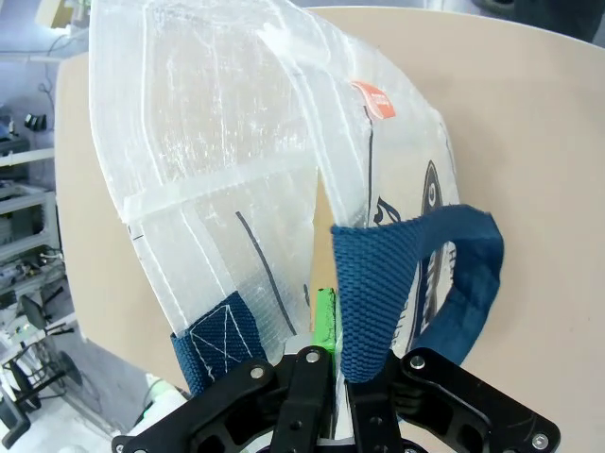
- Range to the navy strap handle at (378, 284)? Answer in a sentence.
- The navy strap handle at (378, 284) sits about 8.8 cm away.
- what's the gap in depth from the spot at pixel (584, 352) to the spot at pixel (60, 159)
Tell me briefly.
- By about 19.9 cm.
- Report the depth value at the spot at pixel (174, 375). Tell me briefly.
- 51.4 cm, roughly.
